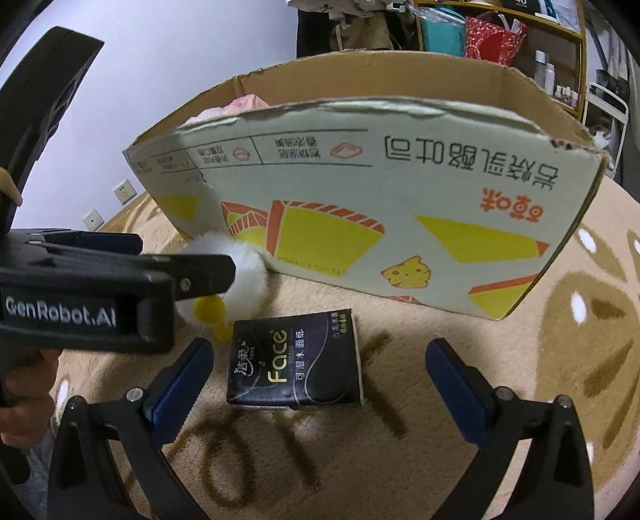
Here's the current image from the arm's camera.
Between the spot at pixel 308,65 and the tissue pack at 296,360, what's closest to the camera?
I'd say the tissue pack at 296,360.

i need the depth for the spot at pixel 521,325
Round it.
It's 11cm away.

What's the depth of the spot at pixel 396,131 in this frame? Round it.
6cm.

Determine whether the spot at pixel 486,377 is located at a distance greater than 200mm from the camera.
No

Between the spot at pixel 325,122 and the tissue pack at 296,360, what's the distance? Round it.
Straight line: 10cm.

